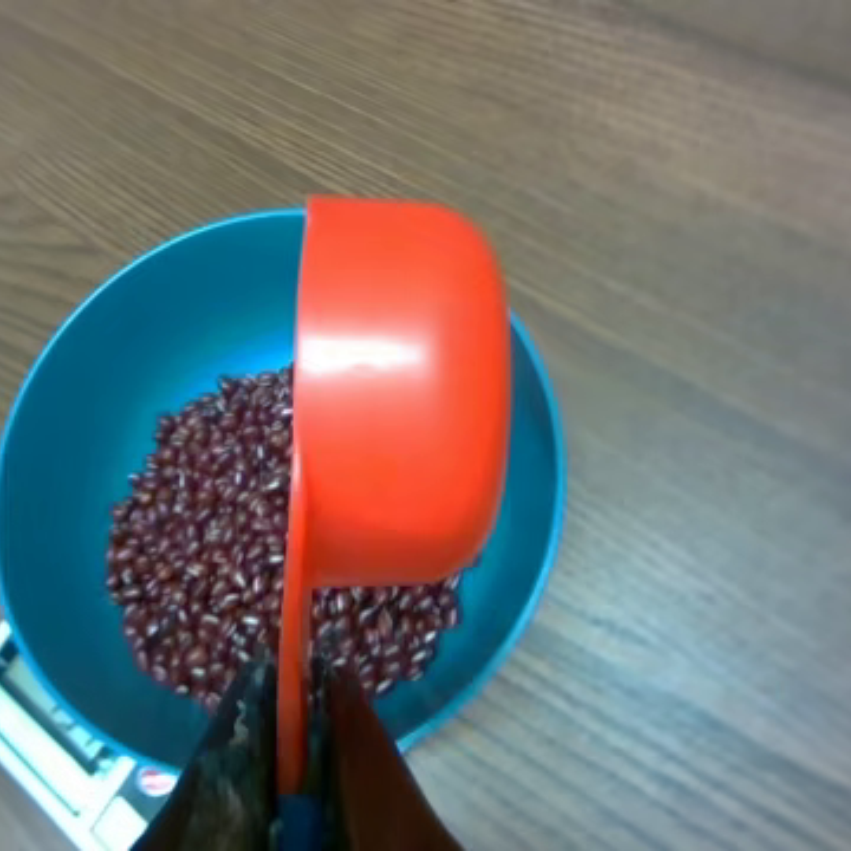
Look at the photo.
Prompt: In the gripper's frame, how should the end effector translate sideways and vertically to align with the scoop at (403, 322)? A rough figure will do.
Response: right by 1 centimetre and up by 4 centimetres

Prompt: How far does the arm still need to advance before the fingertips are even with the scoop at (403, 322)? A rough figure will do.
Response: 2 centimetres

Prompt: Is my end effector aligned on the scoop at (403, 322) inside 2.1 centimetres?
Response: no

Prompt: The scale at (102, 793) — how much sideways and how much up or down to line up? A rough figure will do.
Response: left by 8 centimetres and down by 17 centimetres

